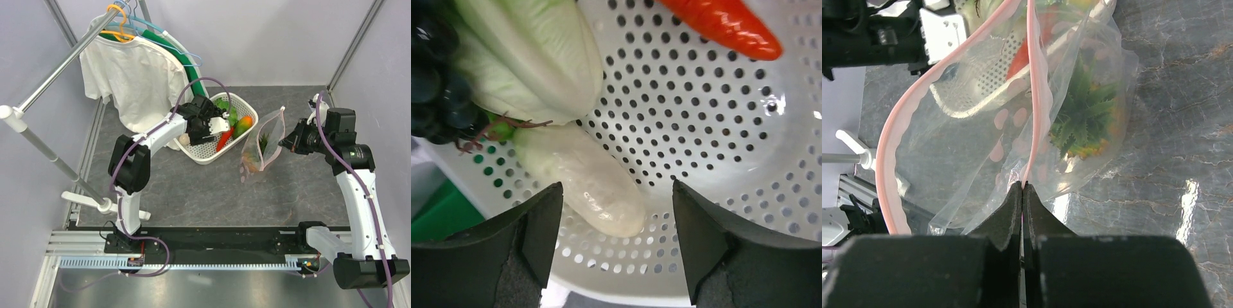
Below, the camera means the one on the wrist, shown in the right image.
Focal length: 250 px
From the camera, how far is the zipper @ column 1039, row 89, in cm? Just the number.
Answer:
11.2
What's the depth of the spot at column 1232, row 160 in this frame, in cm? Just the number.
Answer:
30.7
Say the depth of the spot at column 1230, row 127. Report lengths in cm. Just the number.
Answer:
30.8
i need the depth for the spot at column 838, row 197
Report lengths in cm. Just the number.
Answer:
80.6
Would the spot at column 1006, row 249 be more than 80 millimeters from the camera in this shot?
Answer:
Nope
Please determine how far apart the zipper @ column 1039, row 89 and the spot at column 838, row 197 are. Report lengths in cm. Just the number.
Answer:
94.2
